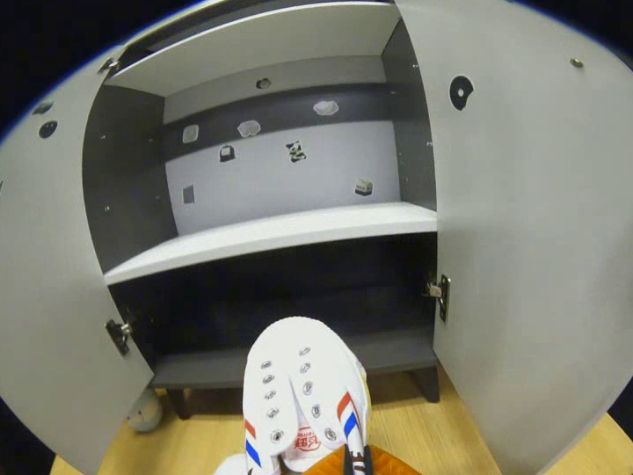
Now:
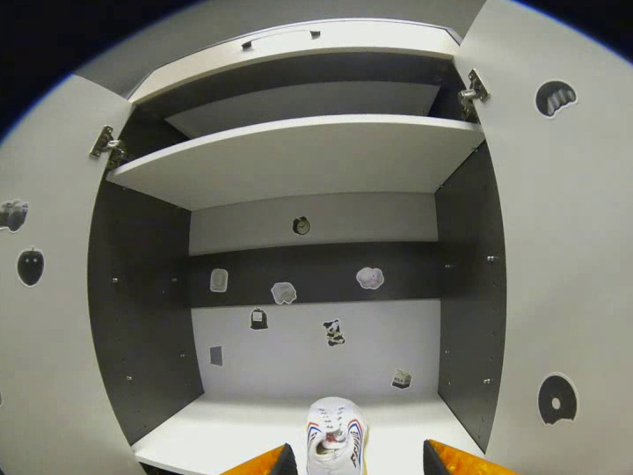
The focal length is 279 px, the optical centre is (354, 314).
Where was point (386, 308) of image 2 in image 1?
[342, 128]
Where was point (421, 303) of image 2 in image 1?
[374, 124]
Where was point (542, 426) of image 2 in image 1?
[457, 112]
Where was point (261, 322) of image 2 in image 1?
[229, 155]
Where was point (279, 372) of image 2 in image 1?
[247, 197]
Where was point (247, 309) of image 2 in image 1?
[216, 147]
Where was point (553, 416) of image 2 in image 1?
[461, 102]
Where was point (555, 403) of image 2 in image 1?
[460, 92]
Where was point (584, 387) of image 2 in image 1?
[469, 66]
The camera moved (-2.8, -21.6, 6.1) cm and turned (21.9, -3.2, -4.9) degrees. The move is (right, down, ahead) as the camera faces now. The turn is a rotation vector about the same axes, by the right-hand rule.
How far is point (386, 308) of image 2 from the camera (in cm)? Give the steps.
Match in image 1: (342, 128)
Lens distortion: too large to triangulate
Depth by eye: about 52.1 cm
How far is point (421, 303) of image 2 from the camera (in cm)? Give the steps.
Match in image 1: (374, 124)
Lens distortion: too large to triangulate
Depth by eye: about 51.9 cm
